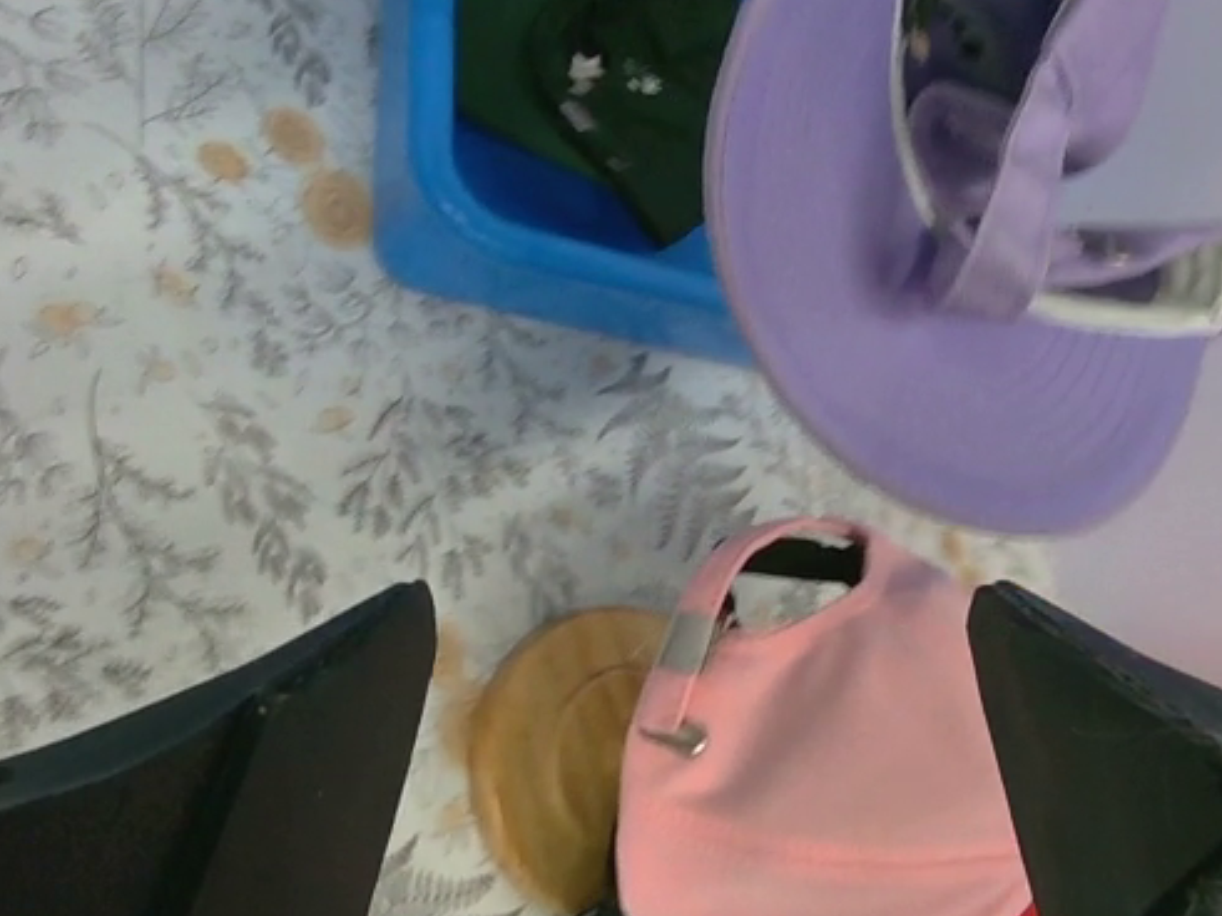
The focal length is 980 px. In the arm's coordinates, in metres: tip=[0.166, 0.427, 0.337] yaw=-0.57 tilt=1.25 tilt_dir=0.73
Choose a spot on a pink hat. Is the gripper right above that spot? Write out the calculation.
Pink hat: at (822, 850)
Where the gripper would land: (194, 678)
Offset right in the image ~ 0.146 m
Offset up in the image ~ -0.057 m
Image right, in the arm's axes = (cos(yaw), sin(yaw)) = (cos(-0.57), sin(-0.57)) = (0.842, -0.540)
Image up, in the arm's axes = (-sin(yaw), cos(yaw)) = (0.540, 0.842)
Move = offset right * image right + offset up * image up = 0.146 * (0.842, -0.540) + (-0.057) * (0.540, 0.842) = (0.092, -0.127) m
New position = tip + move = (0.166, 0.427) + (0.092, -0.127) = (0.258, 0.300) m
Length of the move = sqrt(0.092**2 + (-0.127)**2) = 0.157 m
Lined up (within 0.02 m)? 0.157 >= 0.02, so no
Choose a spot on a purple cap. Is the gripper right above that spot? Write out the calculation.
Purple cap: at (986, 357)
Where the gripper would land: (194, 678)
Offset right in the image ~ 0.108 m
Offset up in the image ~ 0.069 m
Image right, in the arm's axes = (cos(yaw), sin(yaw)) = (cos(-0.57), sin(-0.57)) = (0.842, -0.540)
Image up, in the arm's axes = (-sin(yaw), cos(yaw)) = (0.540, 0.842)
Move = offset right * image right + offset up * image up = 0.108 * (0.842, -0.540) + 0.069 * (0.540, 0.842) = (0.128, 0.000) m
New position = tip + move = (0.166, 0.427) + (0.128, 0.000) = (0.294, 0.427) m
Length of the move = sqrt(0.128**2 + 0.000**2) = 0.128 m
Lined up (within 0.02 m)? 0.128 >= 0.02, so no
